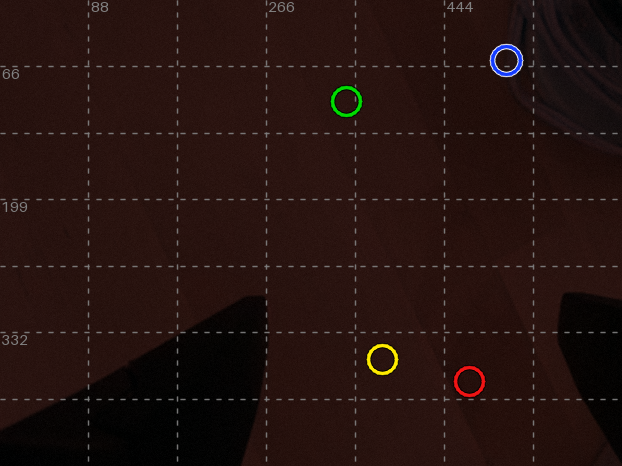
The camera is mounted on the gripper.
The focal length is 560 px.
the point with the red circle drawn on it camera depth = 262 millimetres.
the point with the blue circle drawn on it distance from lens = 279 millimetres.
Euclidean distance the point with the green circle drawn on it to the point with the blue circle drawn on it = 88 millimetres.
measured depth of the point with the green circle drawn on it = 273 millimetres.
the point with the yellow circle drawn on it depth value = 260 millimetres.
